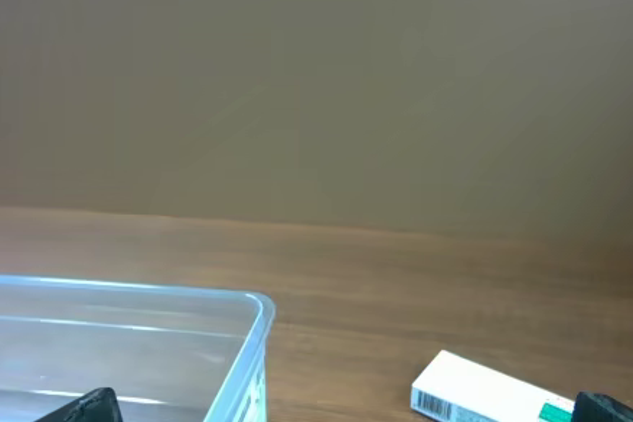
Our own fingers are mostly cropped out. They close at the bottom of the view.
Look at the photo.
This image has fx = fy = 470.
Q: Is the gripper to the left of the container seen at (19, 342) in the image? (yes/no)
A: No.
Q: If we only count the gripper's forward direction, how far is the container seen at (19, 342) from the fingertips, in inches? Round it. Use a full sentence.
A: Along where the gripper points, the separation between its tips and the container seen at (19, 342) is 8 inches.
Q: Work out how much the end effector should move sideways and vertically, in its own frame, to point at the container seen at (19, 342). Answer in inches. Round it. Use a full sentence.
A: The in-plane displacement from the gripper axis to the container seen at (19, 342) amounts to 10 inches left and 5 inches down.
